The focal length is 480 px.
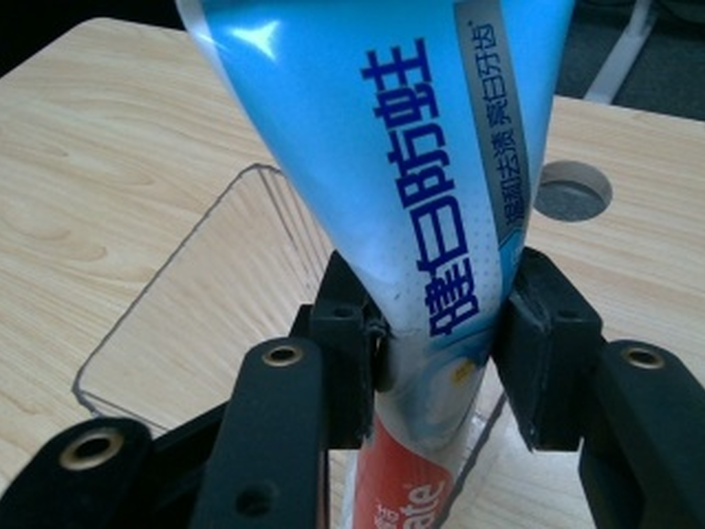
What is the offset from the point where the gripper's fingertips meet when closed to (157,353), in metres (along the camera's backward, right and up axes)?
(-0.051, -0.082, -0.023)

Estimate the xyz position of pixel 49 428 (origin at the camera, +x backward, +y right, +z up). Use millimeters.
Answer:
(-261, -156, -85)

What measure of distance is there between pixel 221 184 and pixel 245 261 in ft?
0.59

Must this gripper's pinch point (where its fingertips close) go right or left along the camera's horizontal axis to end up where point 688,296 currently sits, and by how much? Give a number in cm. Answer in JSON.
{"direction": "right", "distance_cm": 14.7}

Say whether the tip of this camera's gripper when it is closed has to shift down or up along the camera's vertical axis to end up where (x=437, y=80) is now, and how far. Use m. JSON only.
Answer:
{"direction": "up", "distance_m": 0.031}

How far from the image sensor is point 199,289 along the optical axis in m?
0.17

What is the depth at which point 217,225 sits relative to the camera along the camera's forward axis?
0.17 meters

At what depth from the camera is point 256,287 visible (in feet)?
0.62

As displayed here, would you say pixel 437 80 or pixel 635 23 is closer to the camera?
pixel 437 80

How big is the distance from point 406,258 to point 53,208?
1.227ft

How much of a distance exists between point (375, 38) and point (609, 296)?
0.716ft

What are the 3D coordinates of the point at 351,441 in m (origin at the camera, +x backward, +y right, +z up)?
(-0.081, 0.000, -0.030)

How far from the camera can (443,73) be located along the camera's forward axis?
63 millimetres

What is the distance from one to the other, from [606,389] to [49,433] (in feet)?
0.93

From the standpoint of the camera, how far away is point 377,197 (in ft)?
0.22

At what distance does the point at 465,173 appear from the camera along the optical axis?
0.225 ft

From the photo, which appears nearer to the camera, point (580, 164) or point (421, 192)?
point (421, 192)

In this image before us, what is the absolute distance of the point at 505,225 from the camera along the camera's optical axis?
0.244ft

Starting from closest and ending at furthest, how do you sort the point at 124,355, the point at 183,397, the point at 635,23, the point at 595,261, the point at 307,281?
the point at 124,355 < the point at 183,397 < the point at 307,281 < the point at 595,261 < the point at 635,23

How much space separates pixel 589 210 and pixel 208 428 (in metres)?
0.26

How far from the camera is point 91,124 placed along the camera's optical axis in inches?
16.67

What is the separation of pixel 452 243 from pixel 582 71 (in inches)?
56.41

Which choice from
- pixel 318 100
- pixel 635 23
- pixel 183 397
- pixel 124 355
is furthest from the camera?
pixel 635 23

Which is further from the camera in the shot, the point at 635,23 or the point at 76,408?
the point at 635,23

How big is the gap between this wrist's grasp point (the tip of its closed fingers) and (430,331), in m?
0.03

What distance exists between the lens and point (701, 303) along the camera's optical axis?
0.22 metres

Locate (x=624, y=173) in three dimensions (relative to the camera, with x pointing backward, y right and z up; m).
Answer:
(-0.274, 0.164, 0.055)
